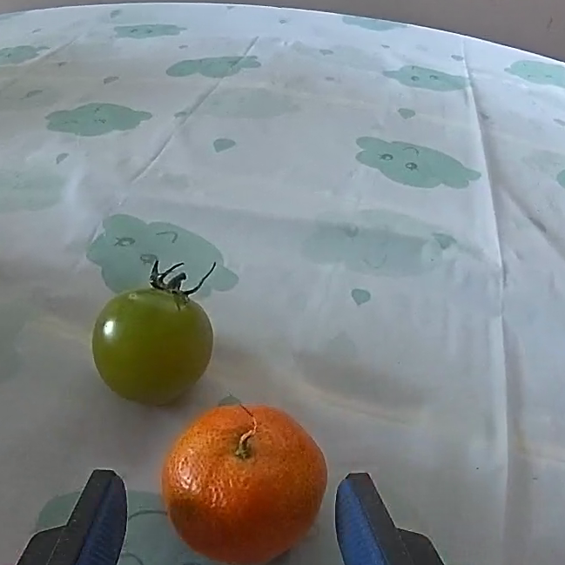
true width of the tomato @ (150, 342): 35 mm
distance camera to the tomato @ (150, 342): 148 mm
